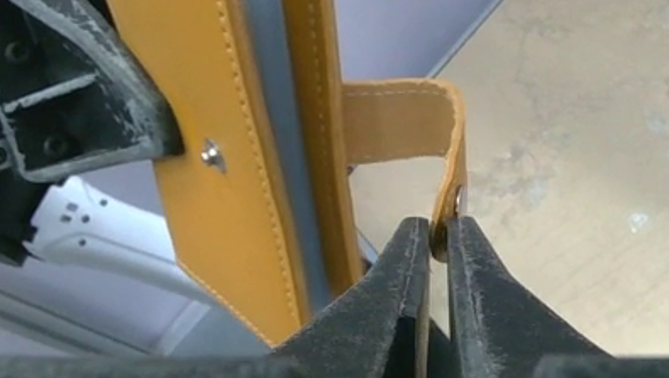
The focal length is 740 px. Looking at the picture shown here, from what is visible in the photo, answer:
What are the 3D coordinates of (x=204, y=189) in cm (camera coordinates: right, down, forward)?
(-3.0, 0.0, 18.3)

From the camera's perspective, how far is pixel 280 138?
0.490 ft

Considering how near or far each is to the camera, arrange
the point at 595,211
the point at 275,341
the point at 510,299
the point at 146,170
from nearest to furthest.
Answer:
the point at 510,299
the point at 275,341
the point at 595,211
the point at 146,170

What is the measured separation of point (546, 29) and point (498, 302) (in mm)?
705

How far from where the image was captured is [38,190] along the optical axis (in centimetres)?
59.1

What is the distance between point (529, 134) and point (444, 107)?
21.84 inches

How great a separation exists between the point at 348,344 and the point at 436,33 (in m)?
0.831

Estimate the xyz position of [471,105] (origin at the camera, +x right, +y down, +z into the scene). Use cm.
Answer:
(14.6, -8.8, 76.7)

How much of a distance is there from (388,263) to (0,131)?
0.174 m

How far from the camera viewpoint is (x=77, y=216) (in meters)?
0.589

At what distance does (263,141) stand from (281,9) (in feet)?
0.083

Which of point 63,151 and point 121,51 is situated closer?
point 121,51

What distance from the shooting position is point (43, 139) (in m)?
0.236

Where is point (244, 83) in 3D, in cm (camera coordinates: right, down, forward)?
(-1.6, -1.9, 13.8)

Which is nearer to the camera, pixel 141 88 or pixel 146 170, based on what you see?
pixel 141 88

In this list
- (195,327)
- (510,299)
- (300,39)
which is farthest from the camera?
(195,327)

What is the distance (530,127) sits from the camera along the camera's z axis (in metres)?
0.690

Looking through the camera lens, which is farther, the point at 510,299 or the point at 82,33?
the point at 82,33

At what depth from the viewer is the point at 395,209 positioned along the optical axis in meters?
0.768

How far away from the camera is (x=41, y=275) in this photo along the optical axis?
2.693 feet

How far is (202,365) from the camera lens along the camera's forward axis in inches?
1.43

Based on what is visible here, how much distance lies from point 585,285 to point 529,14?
1.109ft

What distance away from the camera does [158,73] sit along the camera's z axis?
7.07 inches
